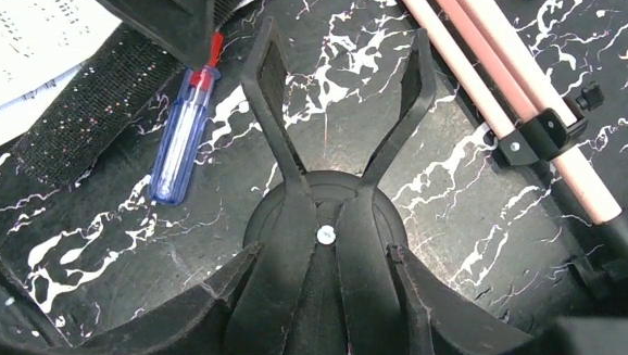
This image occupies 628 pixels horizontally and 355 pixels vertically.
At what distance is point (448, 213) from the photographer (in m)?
0.32

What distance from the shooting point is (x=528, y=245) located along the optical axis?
321 mm

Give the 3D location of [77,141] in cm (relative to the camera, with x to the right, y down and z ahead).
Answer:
(-14.4, -2.2, 30.0)

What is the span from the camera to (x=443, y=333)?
7.4 cm

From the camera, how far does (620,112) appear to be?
33.7 centimetres

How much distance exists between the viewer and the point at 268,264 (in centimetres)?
11.1

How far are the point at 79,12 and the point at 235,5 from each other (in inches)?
5.74

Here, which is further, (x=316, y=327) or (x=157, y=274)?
(x=157, y=274)

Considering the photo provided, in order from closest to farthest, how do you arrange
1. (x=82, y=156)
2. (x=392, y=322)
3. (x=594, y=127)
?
(x=392, y=322), (x=82, y=156), (x=594, y=127)

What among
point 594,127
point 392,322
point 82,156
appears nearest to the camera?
point 392,322

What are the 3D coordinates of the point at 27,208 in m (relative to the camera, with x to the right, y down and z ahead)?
(-0.188, 0.021, 0.324)

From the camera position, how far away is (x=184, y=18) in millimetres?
250

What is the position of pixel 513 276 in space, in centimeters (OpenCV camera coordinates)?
(14.0, 6.9, 31.7)

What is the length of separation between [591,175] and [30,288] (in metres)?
0.37

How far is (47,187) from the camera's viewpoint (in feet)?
1.07

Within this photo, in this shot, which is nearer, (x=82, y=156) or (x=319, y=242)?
(x=319, y=242)

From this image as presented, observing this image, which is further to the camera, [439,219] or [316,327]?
[439,219]

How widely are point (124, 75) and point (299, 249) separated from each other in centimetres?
20.7

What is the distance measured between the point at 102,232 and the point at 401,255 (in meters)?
0.26

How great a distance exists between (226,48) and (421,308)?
0.956ft

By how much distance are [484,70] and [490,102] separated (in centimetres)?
3.2

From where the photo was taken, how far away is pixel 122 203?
32.5cm

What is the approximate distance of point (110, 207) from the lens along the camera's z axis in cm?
32.5
